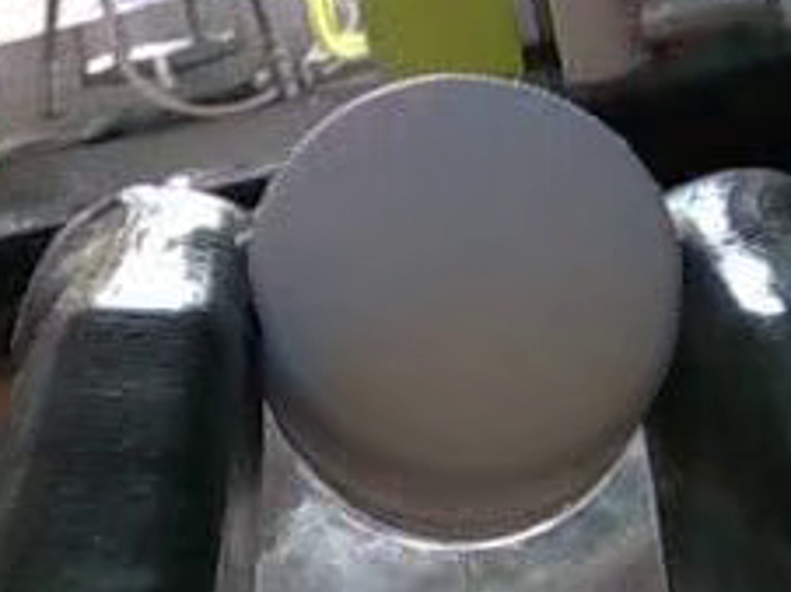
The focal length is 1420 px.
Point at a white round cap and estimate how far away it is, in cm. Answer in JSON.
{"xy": [467, 260], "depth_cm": 9.0}
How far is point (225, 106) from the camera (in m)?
1.485
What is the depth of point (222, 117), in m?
1.477
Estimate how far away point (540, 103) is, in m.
0.094
